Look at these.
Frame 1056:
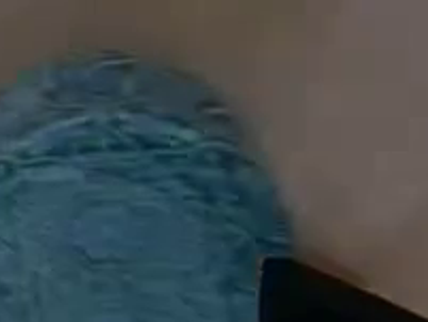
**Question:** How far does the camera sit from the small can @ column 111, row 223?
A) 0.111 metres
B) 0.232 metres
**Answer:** A

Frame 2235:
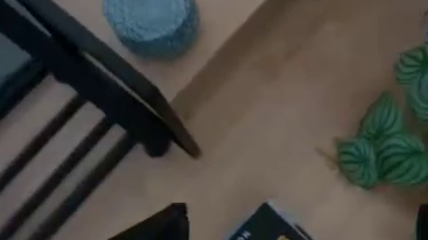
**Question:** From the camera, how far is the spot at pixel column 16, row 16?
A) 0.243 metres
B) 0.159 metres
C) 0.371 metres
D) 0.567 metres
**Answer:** A

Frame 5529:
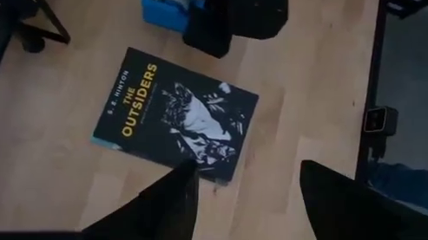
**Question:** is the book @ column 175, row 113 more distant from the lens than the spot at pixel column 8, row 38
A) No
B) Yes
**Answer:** B

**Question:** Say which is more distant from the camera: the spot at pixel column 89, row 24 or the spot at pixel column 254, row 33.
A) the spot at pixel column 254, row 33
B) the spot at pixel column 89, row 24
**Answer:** B

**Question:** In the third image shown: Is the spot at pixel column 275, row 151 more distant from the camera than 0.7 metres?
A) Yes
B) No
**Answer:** B

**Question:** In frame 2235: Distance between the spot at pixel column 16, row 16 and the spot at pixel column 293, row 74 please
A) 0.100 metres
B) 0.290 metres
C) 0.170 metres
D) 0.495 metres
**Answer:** B

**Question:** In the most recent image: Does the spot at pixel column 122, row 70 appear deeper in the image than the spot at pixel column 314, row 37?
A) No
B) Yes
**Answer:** A

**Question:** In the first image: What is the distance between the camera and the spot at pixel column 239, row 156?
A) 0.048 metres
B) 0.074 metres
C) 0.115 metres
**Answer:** C

